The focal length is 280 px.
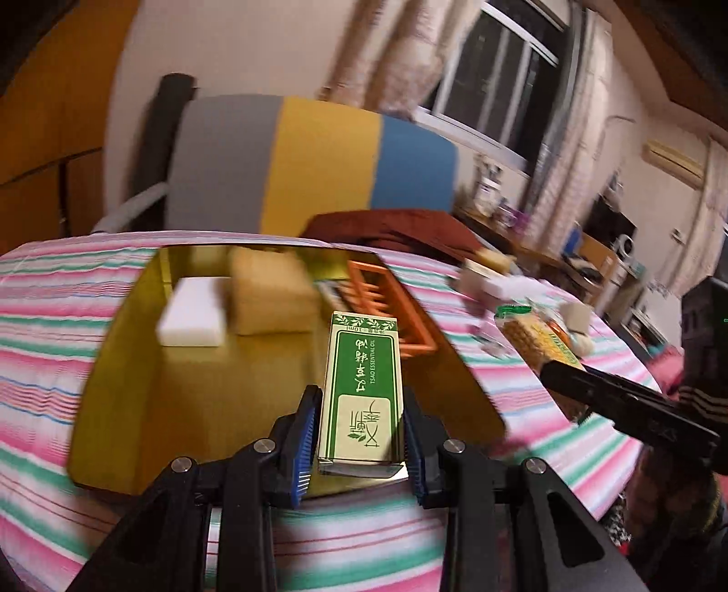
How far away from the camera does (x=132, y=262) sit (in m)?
0.29

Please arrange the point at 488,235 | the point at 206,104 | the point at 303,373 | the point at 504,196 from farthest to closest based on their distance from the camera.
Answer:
the point at 504,196 > the point at 488,235 > the point at 206,104 > the point at 303,373

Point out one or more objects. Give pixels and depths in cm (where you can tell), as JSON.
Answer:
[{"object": "tan sponge-like block", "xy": [269, 296], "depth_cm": 22.3}, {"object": "green-and-cream essential oil carton", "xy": [361, 386], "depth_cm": 10.9}, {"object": "white block", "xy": [194, 314], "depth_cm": 21.7}, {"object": "yellow container", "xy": [113, 363]}, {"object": "orange rack", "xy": [391, 309]}]

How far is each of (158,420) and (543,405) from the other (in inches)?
14.82

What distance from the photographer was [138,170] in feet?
2.30

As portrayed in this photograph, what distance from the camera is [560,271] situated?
1.52m

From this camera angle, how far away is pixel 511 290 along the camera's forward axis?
37.1 centimetres

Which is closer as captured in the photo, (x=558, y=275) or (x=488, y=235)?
(x=488, y=235)

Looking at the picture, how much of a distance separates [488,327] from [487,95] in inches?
62.75

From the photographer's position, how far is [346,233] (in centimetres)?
58.9

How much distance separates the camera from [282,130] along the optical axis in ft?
2.51

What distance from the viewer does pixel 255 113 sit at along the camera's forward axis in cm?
71.6

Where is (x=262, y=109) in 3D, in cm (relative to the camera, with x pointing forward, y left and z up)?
(71.8, 32.6, 71.3)

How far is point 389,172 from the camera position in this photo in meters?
0.93

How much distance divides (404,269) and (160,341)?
37.8 cm

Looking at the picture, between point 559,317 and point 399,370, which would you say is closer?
point 399,370

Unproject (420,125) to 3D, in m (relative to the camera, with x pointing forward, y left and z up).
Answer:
(1.132, -0.312, 0.961)

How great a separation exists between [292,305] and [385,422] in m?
0.16
